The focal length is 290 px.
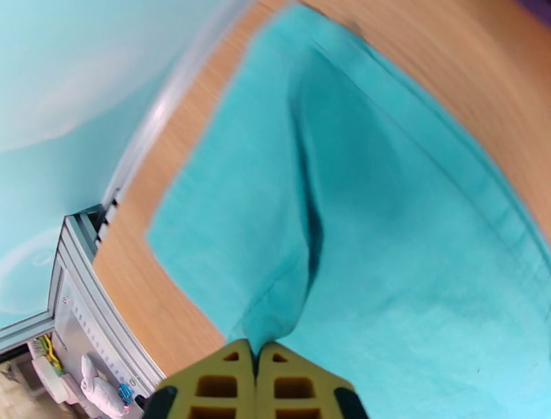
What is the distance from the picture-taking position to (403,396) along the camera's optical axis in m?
0.13

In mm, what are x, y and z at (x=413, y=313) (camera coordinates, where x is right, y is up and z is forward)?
(78, -51, 123)

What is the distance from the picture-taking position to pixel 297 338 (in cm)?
15.3

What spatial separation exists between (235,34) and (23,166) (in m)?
0.20

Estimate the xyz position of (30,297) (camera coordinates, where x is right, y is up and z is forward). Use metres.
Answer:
(-0.365, -0.138, 0.333)

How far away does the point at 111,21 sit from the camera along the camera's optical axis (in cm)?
14.5

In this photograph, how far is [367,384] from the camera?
13.8 cm

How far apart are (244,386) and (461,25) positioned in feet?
0.54

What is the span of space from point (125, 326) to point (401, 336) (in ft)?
0.82

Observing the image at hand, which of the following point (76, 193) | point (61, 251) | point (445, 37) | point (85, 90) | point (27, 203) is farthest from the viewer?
point (61, 251)

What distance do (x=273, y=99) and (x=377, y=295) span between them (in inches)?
4.28

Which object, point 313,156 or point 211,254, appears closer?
point 313,156

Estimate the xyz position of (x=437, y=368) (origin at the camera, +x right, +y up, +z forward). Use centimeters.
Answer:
(9.9, -8.6, 11.6)

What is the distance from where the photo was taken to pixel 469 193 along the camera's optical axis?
0.332ft

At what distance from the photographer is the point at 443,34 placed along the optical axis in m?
0.09

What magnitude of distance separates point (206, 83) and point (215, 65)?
0.039 feet

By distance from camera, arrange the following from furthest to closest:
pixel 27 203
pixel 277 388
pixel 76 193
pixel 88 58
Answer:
pixel 76 193 → pixel 27 203 → pixel 88 58 → pixel 277 388

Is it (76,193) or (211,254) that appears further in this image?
(76,193)

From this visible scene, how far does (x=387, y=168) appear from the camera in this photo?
118 millimetres

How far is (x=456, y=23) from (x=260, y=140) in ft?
0.40

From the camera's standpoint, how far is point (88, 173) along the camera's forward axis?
255mm

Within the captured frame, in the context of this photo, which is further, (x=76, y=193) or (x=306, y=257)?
(x=76, y=193)

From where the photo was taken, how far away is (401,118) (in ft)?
0.36
